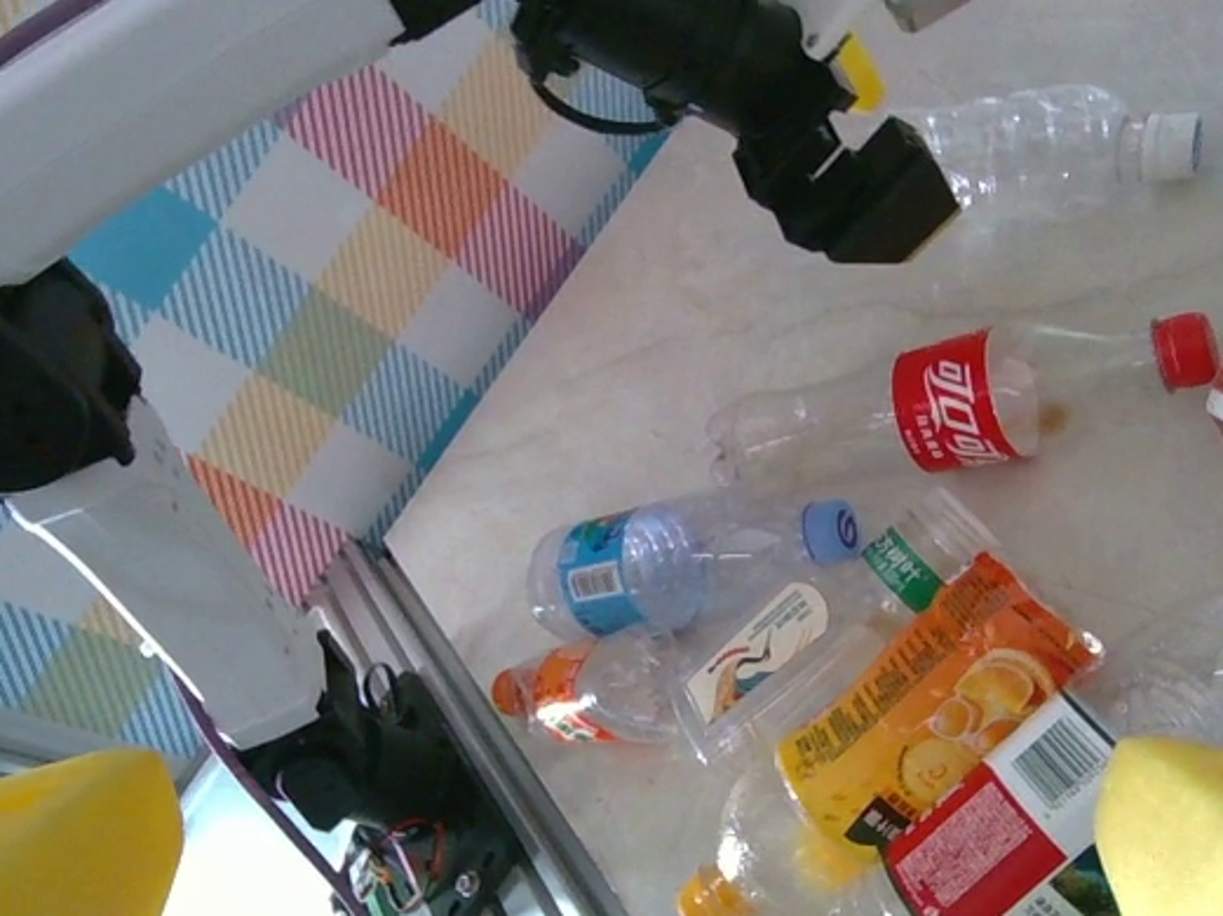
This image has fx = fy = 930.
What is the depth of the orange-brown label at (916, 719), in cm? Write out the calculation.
Actual size ≈ 12.0 cm
Opposite edges: (813, 818), (1039, 603)
Size in the image = √((1039 − 813)² + (818 − 603)²) = 312 px
Depth = focal length × actual size / size in the image = 930 × 12.0 / 312 = 35.8 cm
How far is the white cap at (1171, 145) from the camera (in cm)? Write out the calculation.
Actual size ≈ 3.0 cm
Opposite edges: (1171, 113), (1171, 179)
Size in the image = 179 − 113 = 66 px
Depth = focal length × actual size / size in the image = 930 × 3.0 / 66 = 42.3 cm
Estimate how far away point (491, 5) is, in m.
0.763
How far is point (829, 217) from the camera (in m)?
0.391
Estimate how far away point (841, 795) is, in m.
0.357
